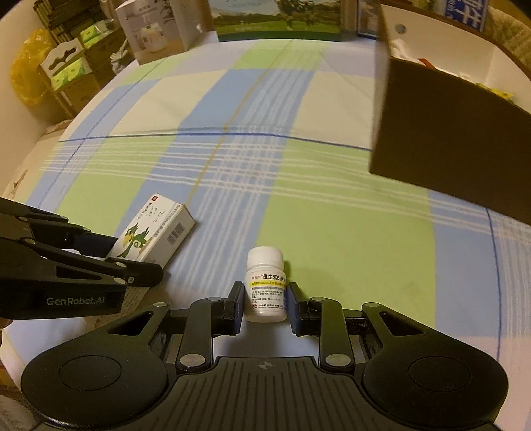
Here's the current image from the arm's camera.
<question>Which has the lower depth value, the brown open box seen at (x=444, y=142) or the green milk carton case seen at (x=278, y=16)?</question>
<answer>brown open box</answer>
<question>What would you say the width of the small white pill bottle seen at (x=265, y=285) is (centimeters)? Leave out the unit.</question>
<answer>2.4</answer>
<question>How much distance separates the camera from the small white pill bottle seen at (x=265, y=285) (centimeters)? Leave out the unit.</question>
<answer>13.5</answer>
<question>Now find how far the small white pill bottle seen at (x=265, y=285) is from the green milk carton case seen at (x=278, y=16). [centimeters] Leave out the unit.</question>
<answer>51.5</answer>
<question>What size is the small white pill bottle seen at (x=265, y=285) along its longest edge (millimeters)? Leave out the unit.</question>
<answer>45</answer>
